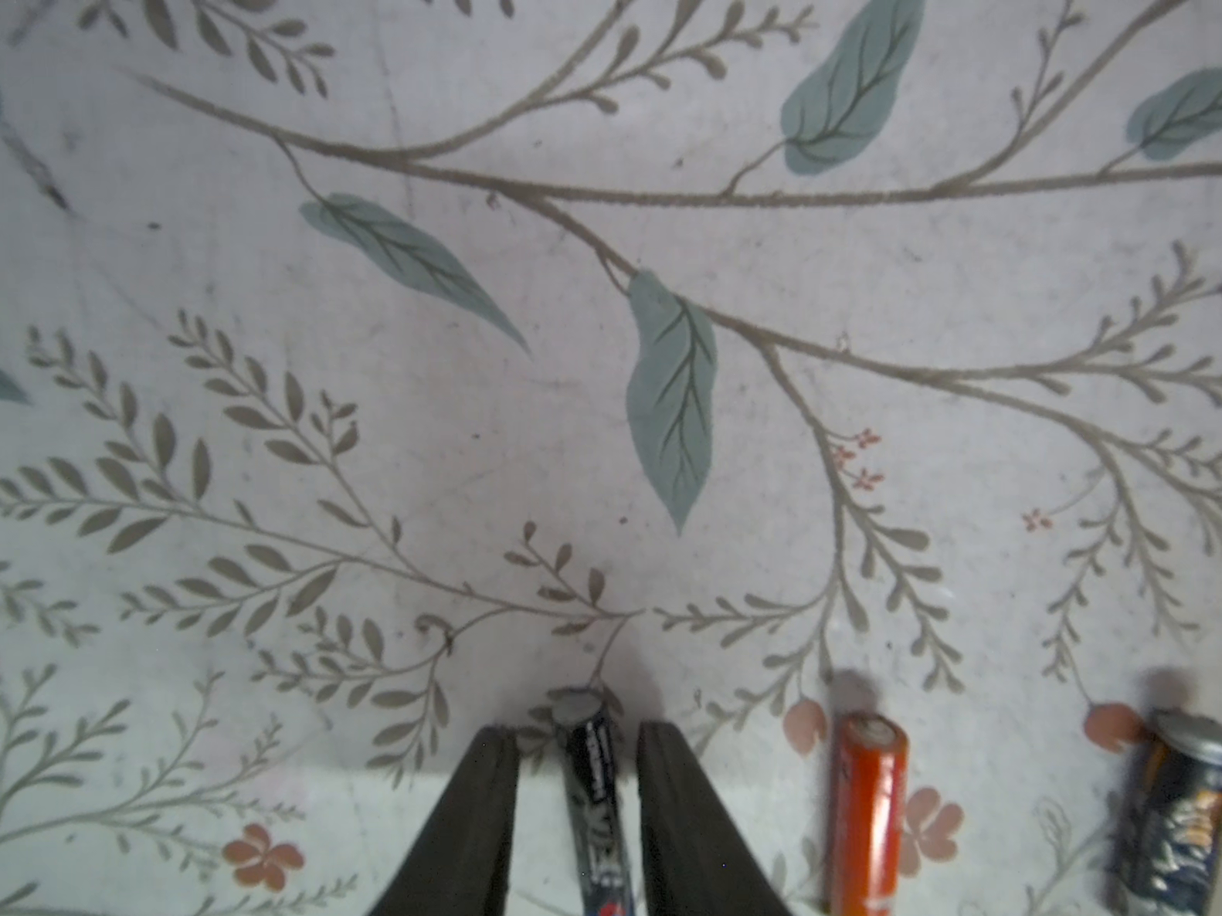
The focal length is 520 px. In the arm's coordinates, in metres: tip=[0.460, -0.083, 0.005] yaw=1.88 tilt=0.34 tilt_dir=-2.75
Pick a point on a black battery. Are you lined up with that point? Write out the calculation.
Black battery: at (594, 794)
Spot straight below the gripper: (591, 751)
Error right in the image ~ 0.000 m
Error up in the image ~ -0.003 m
Image right, in the arm's axes = (cos(yaw), sin(yaw)) = (cos(1.88), sin(1.88)) = (-0.304, 0.953)
Image up, in the arm's axes = (-sin(yaw), cos(yaw)) = (-0.953, -0.304)
Move = error right * image right + error up * image up = 0.000 * (-0.304, 0.953) + (-0.003) * (-0.953, -0.304) = (0.003, 0.001) m
Target = tip + move = (0.460, -0.083) + (0.003, 0.001) = (0.463, -0.082) m
Length of the move = sqrt(0.003**2 + 0.001**2) = 0.003 m
Lined up (within 0.02 m)? 0.003 < 0.02, so yes
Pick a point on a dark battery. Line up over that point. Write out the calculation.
Dark battery: at (1180, 811)
Spot straight below the gripper: (591, 751)
Error right in the image ~ 0.104 m
Error up in the image ~ -0.008 m
Image right, in the arm's axes = (cos(yaw), sin(yaw)) = (cos(1.88), sin(1.88)) = (-0.304, 0.953)
Image up, in the arm's axes = (-sin(yaw), cos(yaw)) = (-0.953, -0.304)
Move = error right * image right + error up * image up = 0.104 * (-0.304, 0.953) + (-0.008) * (-0.953, -0.304) = (-0.024, 0.102) m
Target = tip + move = (0.460, -0.083) + (-0.024, 0.102) = (0.436, 0.019) m
Length of the move = sqrt((-0.024)**2 + 0.102**2) = 0.105 m
Lined up before moving (within 0.02 m)? 0.105 >= 0.02, so no
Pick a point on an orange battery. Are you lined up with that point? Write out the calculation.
Orange battery: at (867, 811)
Spot straight below the gripper: (591, 751)
Error right in the image ~ 0.048 m
Error up in the image ~ -0.007 m
Image right, in the arm's axes = (cos(yaw), sin(yaw)) = (cos(1.88), sin(1.88)) = (-0.304, 0.953)
Image up, in the arm's axes = (-sin(yaw), cos(yaw)) = (-0.953, -0.304)
Move = error right * image right + error up * image up = 0.048 * (-0.304, 0.953) + (-0.007) * (-0.953, -0.304) = (-0.008, 0.048) m
Target = tip + move = (0.460, -0.083) + (-0.008, 0.048) = (0.452, -0.035) m
Length of the move = sqrt((-0.008)**2 + 0.048**2) = 0.049 m
Lined up (within 0.02 m)? 0.049 >= 0.02, so no
